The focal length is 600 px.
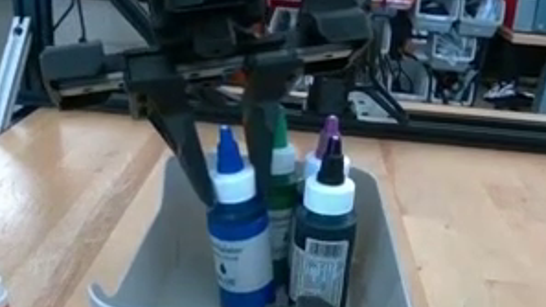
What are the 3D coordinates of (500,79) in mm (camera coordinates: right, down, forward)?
(969, -307, 2642)

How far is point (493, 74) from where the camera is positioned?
2.578 metres

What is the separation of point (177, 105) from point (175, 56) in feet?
0.094

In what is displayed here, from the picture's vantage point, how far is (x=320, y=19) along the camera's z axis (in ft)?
1.112

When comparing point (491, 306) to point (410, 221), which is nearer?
point (491, 306)

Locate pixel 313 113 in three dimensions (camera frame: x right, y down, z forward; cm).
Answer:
(4.8, -4.8, 74.2)

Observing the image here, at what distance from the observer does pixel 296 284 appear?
1.130ft

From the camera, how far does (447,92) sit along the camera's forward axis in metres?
2.311

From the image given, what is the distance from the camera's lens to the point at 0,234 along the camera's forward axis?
43.7cm

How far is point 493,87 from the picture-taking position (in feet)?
8.747

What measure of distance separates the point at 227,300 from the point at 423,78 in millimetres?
2077

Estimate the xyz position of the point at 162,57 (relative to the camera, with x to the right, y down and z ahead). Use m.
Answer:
(-0.060, -0.051, 0.325)

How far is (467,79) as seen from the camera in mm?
2281

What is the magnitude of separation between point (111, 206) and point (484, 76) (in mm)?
2293

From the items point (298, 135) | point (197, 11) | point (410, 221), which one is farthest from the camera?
point (298, 135)

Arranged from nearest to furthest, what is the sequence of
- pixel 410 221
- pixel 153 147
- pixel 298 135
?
pixel 410 221
pixel 153 147
pixel 298 135

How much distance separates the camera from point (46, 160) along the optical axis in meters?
0.579

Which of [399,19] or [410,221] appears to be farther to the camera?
[399,19]

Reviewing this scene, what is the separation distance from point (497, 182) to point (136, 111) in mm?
426

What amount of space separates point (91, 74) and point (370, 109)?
494 mm

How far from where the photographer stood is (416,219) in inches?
20.62

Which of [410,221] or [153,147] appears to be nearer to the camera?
[410,221]

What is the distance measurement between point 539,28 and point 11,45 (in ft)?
6.478
